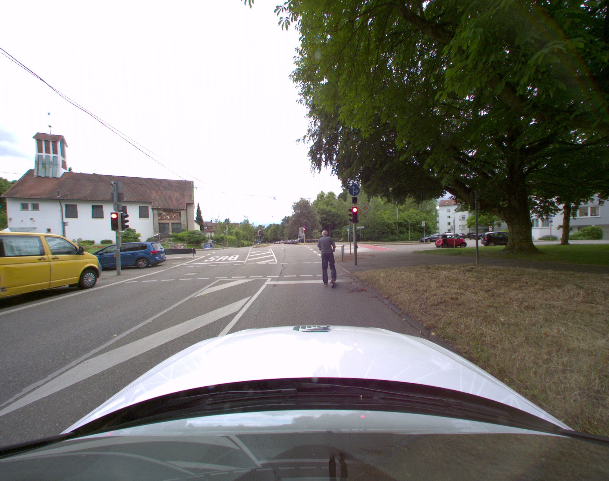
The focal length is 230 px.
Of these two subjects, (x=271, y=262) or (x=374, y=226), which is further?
(x=374, y=226)

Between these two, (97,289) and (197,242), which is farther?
(197,242)

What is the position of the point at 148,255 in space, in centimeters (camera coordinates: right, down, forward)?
(-983, 100, 1396)

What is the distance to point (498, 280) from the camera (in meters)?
5.65

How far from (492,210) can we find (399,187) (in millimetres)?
5353

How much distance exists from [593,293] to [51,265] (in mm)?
12788

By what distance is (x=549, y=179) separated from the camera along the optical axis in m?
13.1

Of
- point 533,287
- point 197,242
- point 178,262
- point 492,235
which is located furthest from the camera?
point 197,242

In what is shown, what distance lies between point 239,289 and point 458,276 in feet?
20.5

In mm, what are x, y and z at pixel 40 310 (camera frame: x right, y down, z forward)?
(-6392, 1670, 5431)

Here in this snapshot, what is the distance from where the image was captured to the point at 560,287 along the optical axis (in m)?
4.55

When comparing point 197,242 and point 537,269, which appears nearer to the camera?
point 537,269

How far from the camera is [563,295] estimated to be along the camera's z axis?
13.2ft

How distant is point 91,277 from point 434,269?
12.0 meters

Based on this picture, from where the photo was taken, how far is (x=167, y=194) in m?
44.8

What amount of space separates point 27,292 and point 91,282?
208cm

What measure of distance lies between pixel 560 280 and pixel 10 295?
43.0 ft

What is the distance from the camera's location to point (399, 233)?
4275 centimetres

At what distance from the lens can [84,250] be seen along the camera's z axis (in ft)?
25.1

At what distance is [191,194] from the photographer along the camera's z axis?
4679 centimetres

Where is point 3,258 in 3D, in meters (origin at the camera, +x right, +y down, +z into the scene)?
(-7.53, 0.48, 5.61)

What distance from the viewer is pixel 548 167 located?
38.5 ft

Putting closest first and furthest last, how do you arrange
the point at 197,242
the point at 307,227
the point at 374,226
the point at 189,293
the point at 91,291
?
the point at 189,293 → the point at 91,291 → the point at 197,242 → the point at 374,226 → the point at 307,227
